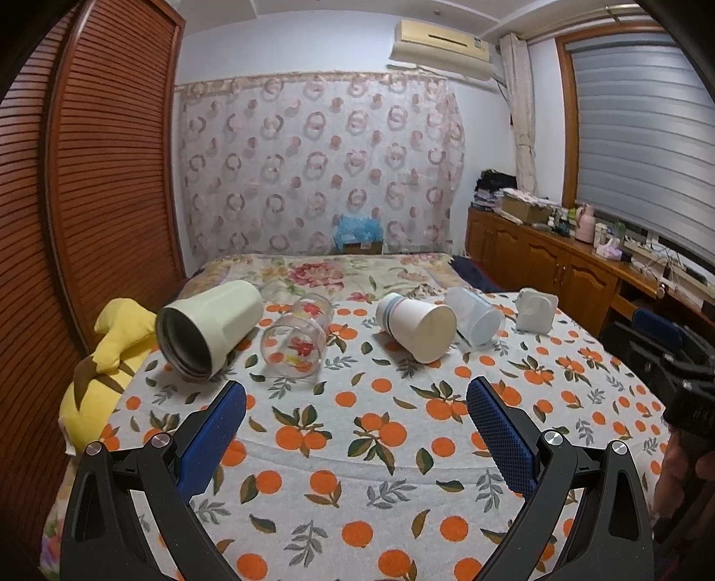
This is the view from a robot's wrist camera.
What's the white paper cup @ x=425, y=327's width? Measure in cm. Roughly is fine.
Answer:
about 6 centimeters
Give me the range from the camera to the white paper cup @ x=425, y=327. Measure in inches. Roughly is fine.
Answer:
about 11 inches
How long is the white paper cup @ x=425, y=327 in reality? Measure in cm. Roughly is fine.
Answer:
about 10 centimeters
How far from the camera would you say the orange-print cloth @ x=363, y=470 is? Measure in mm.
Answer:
about 187 millimeters
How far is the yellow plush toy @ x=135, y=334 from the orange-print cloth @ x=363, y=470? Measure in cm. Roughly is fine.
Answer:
about 52 centimeters
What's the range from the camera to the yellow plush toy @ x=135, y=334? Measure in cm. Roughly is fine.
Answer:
about 42 centimeters
